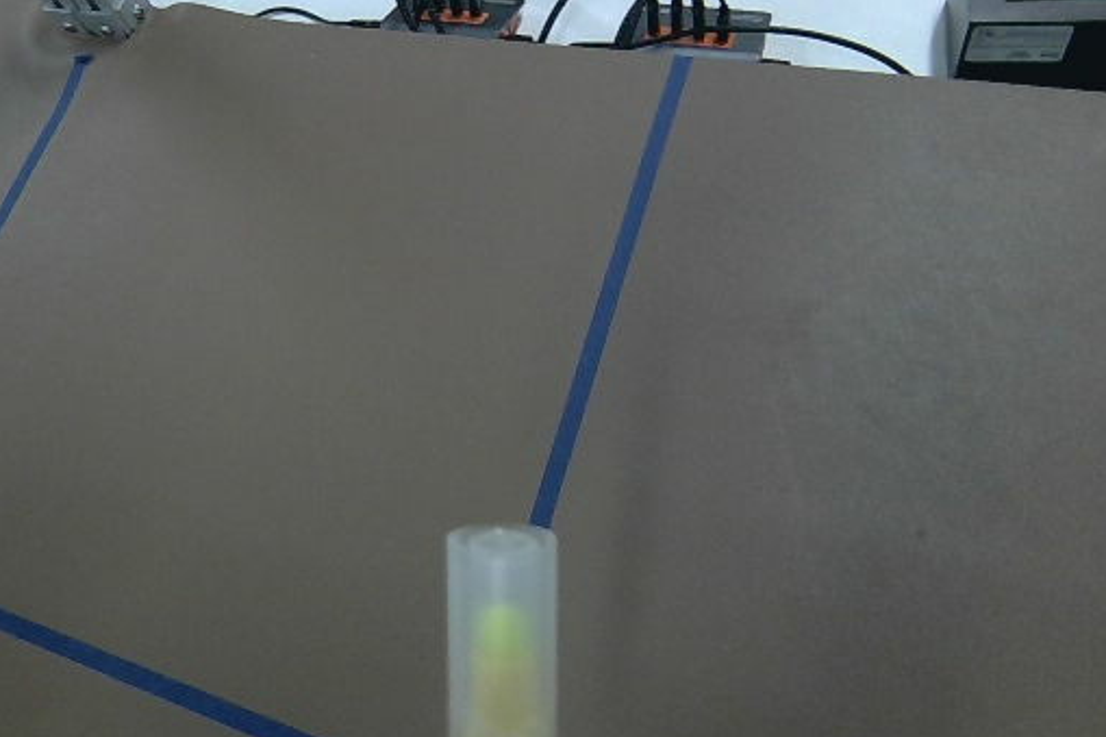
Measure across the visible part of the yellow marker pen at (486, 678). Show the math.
Real span ~ 1.6 cm
Opposite edges: (448, 678), (555, 678)
Span in the image = 555 - 448 = 107 px
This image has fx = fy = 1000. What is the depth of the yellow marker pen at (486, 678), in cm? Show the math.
Distance from the camera = focal length * real span / span in the image = 1000 * 1.6 / 107 = 15.0 cm
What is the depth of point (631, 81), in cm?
56.4
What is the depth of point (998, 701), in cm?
38.8
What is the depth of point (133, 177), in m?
0.639
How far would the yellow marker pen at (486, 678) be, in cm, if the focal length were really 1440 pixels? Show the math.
Distance from the camera = focal length * real span / span in the image = 1440 * 1.6 / 107 = 21.5 cm
